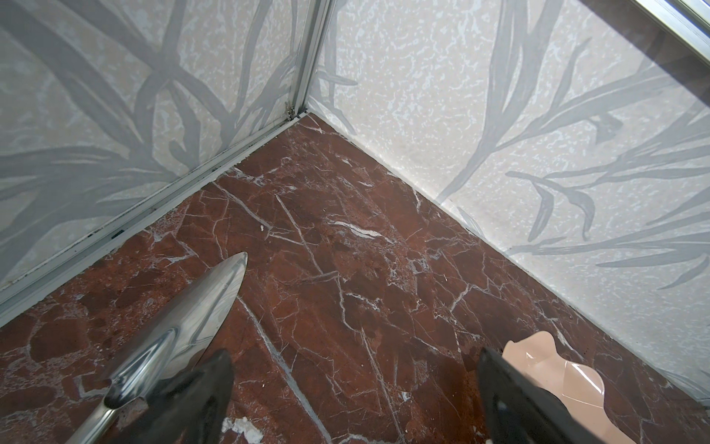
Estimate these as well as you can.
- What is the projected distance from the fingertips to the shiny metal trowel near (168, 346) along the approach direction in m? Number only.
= 0.098
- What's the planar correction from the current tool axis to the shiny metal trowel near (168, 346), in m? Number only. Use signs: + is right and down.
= [-0.169, 0.112]
